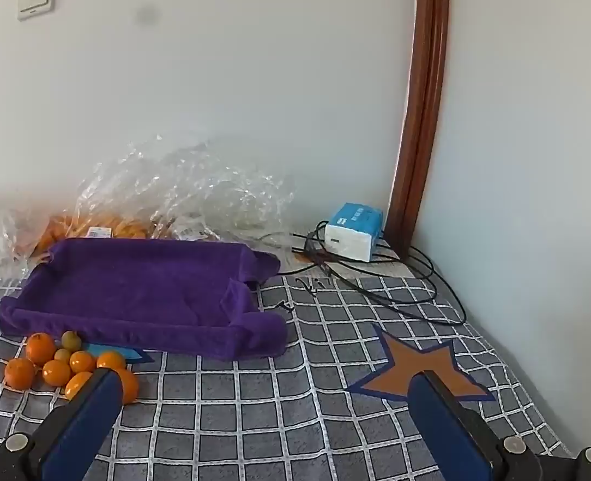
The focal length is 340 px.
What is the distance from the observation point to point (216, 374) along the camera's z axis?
0.35 metres

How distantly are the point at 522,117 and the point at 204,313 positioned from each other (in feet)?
1.86

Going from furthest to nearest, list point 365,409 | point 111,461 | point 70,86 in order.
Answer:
point 70,86 > point 365,409 > point 111,461

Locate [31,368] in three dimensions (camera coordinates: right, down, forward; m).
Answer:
(-0.301, 0.140, 0.276)

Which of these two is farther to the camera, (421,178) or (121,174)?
(421,178)

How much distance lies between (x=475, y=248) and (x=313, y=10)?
1.786 feet

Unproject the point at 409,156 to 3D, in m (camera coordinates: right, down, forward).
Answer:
(0.251, -0.187, 0.699)

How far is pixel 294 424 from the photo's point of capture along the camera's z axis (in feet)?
1.00

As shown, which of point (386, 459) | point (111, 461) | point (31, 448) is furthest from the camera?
point (386, 459)

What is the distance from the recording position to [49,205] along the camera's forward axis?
0.59 m

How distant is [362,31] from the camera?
590 millimetres

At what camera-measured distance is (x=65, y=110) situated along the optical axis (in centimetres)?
51.9

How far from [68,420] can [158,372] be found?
0.998ft

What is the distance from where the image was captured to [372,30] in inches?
23.34

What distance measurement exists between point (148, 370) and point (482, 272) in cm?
54.7

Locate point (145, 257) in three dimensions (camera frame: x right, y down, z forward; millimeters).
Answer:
(-250, 25, 523)

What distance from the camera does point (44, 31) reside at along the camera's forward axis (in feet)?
1.41

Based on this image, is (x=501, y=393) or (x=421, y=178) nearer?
(x=501, y=393)

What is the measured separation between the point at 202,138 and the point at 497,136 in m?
0.54

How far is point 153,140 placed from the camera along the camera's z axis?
1.964ft

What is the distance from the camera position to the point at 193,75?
0.56m

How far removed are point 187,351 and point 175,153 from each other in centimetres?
40.3

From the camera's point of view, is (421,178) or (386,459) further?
(421,178)
